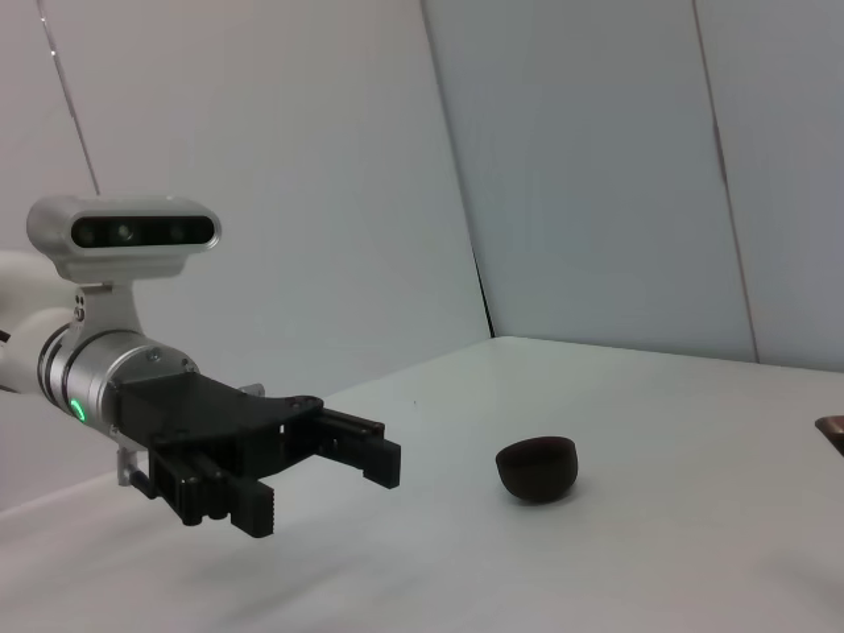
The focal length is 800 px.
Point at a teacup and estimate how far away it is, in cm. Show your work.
Position in the image: (540, 467)
Edge pixels: (499, 477), (576, 464)
Span in the image = sqrt((576 - 499)**2 + (477 - 464)**2) = 78 px
Actual span ~ 4.9 cm
Distance from the camera = focal length * actual span / span in the image = 800 * 4.9 / 78 = 50.3 cm
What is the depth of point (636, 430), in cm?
59.0
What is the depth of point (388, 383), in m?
0.918
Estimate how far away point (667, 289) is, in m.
0.745
